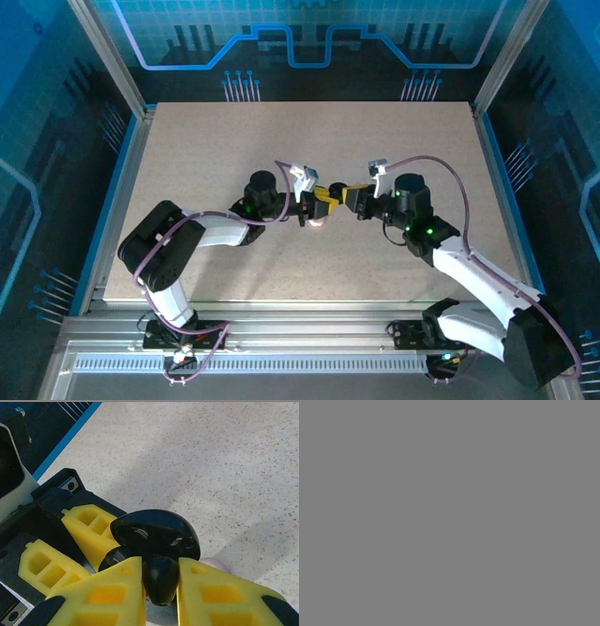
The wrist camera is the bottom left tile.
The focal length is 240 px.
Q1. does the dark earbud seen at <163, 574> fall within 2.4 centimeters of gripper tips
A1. Yes

